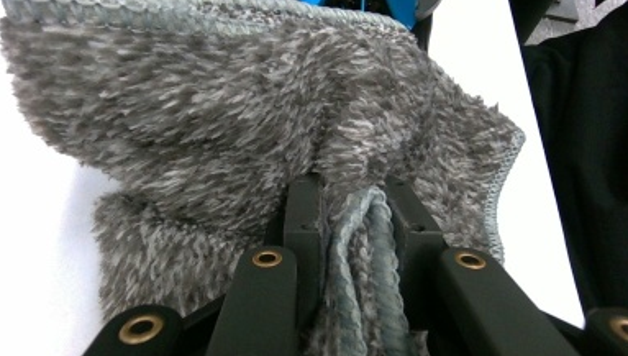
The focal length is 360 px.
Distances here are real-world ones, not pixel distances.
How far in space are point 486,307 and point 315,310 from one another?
1.29 inches

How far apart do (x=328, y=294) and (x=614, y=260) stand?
0.727ft

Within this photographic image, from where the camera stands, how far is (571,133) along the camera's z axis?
253 mm

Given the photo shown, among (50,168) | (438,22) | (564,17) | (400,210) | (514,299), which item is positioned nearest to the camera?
(514,299)

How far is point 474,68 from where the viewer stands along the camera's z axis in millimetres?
179

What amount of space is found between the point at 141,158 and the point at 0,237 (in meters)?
0.080

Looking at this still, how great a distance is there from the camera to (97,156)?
85 mm

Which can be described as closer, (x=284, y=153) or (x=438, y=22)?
(x=284, y=153)

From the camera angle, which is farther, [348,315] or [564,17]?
[564,17]

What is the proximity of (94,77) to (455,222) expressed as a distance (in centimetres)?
9.7

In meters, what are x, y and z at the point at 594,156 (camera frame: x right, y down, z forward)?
(0.190, -0.014, 0.238)

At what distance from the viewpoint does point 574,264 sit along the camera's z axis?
22.6 centimetres

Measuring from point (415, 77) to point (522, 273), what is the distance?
0.099m

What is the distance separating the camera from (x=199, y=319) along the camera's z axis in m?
0.064

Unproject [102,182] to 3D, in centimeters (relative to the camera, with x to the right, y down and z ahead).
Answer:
(-8.0, 0.2, 13.4)

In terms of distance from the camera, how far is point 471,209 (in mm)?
101

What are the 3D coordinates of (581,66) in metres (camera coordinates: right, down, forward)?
(0.221, -0.092, 0.290)

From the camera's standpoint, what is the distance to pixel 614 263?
8.21 inches

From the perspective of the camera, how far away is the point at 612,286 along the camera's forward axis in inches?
8.23

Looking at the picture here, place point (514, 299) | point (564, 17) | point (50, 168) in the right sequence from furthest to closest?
1. point (564, 17)
2. point (50, 168)
3. point (514, 299)

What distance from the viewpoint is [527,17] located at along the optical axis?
1.356 feet

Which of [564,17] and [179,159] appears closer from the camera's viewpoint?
[179,159]
